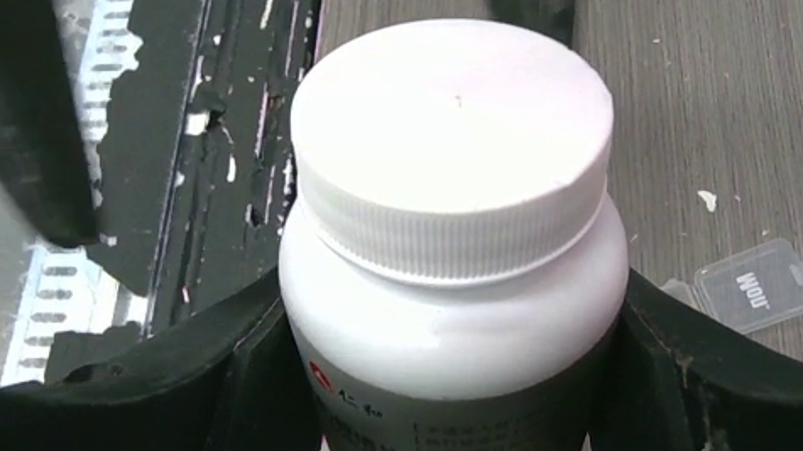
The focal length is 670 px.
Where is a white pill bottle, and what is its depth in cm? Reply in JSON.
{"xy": [453, 259], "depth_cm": 7.5}
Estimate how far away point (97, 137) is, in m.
0.340
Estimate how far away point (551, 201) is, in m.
0.073
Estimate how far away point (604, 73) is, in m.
0.321
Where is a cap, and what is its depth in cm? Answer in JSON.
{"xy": [450, 139], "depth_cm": 7.7}
